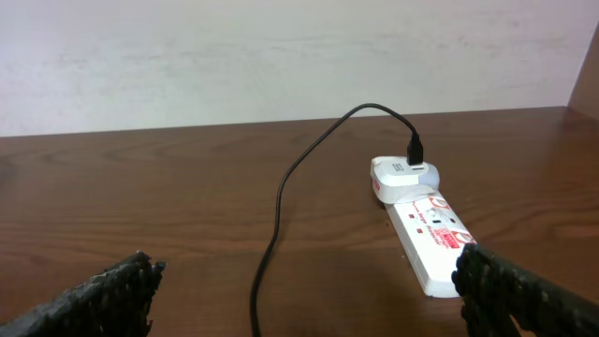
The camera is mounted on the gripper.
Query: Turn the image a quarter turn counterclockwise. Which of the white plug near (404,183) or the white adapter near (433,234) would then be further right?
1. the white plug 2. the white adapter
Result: 2.
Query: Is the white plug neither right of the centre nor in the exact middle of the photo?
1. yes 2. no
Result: 2.
